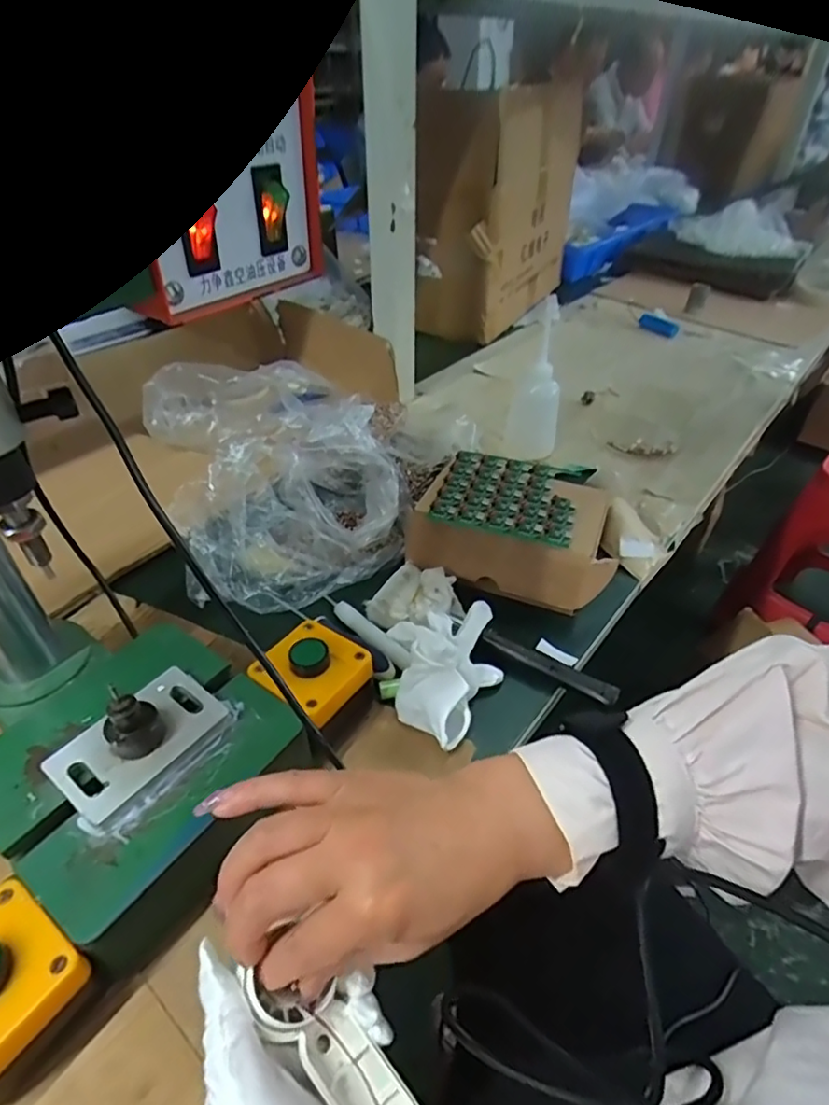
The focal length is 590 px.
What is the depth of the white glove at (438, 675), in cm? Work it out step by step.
Edge pixels: (445, 614), (445, 751)
Physical size ~ 10.8 cm
Apparent size = 751 - 614 = 137 px
Distance = focal length * physical size / apparent size = 590 * 10.8 / 137 = 46.5 cm
